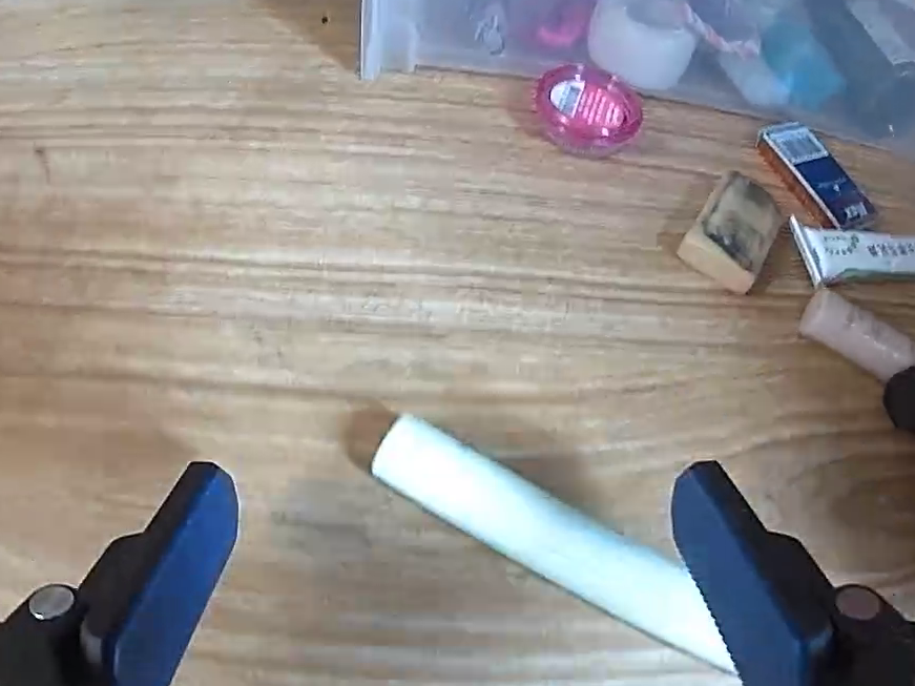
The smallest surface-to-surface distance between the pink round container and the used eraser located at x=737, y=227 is 1.2 inches.
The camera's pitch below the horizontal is 60 degrees.
